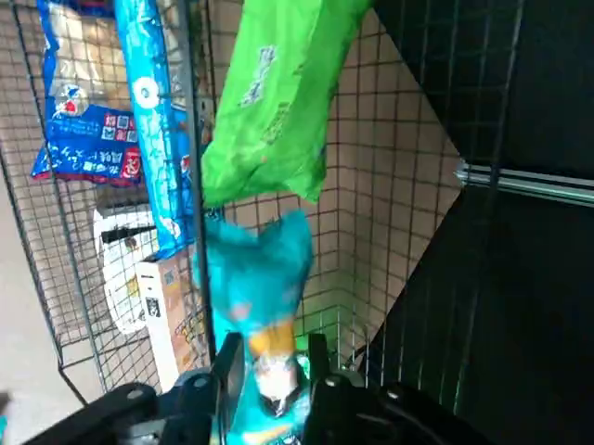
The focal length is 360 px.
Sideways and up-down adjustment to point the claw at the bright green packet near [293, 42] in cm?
right 0.7 centimetres and up 12.4 centimetres
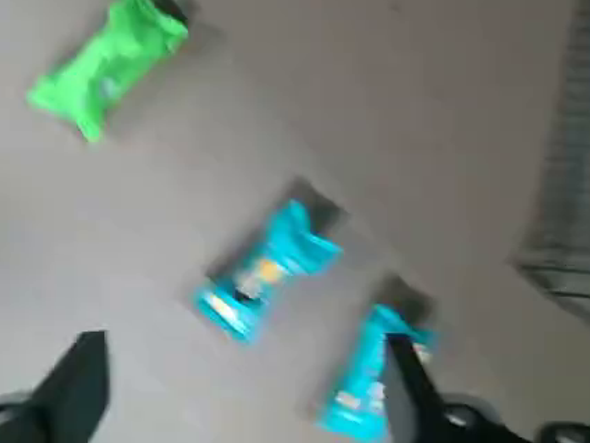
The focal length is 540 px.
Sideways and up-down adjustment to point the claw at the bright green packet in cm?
left 9.4 centimetres and up 11.4 centimetres
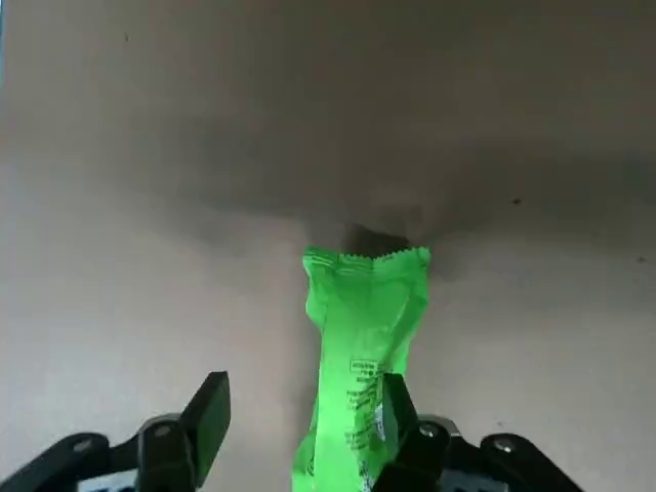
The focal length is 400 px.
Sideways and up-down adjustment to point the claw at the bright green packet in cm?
right 2.3 centimetres and up 3.5 centimetres
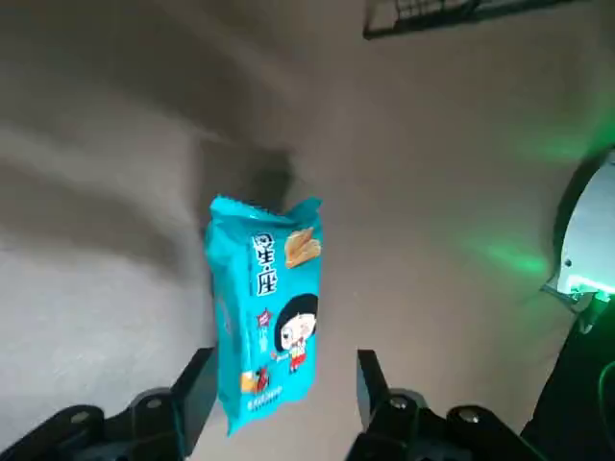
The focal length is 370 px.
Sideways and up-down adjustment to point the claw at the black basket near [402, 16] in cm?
right 6.0 centimetres and up 16.7 centimetres
